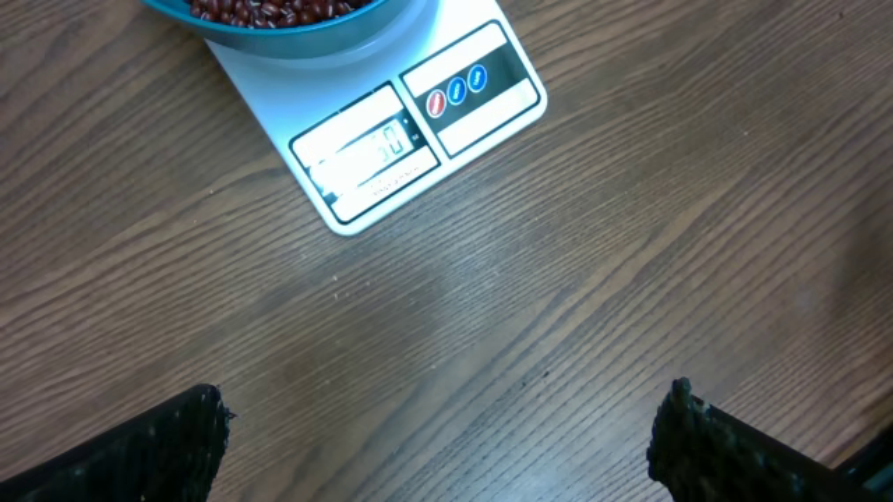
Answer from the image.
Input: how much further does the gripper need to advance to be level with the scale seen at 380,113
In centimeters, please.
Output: 19.4 centimeters
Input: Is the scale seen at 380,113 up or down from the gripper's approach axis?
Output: Up
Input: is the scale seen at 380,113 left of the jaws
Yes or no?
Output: Yes
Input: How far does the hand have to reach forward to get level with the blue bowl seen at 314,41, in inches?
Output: 5.9 inches
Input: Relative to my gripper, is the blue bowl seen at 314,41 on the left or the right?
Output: Left
